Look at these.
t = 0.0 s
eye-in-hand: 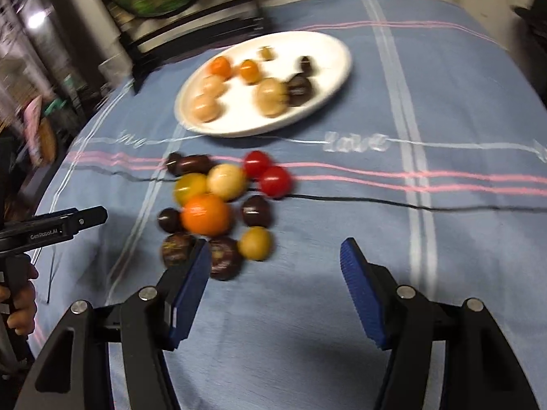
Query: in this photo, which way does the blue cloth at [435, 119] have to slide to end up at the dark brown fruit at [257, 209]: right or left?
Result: left
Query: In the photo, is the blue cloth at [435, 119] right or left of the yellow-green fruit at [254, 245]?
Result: right
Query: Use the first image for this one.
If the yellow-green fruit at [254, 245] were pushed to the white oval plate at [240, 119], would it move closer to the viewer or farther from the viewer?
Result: farther
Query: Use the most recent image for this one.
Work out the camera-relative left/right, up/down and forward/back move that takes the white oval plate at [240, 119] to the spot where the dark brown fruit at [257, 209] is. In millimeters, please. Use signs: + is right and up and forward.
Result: [30, -106, -100]
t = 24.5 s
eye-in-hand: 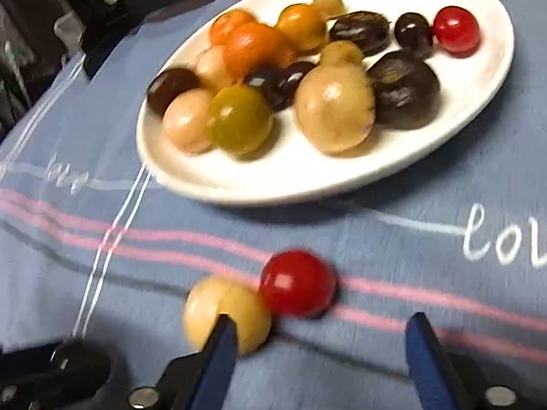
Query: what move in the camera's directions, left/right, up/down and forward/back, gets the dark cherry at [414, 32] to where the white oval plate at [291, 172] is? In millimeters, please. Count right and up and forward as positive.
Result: [-74, -91, -7]
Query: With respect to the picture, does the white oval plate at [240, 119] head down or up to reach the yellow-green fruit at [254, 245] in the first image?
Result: down
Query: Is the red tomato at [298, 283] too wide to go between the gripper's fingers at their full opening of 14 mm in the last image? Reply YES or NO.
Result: YES
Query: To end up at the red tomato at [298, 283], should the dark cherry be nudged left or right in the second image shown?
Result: left
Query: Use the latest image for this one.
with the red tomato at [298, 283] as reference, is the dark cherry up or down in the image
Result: up
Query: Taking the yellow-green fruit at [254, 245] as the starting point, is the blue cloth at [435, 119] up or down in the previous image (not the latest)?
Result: up
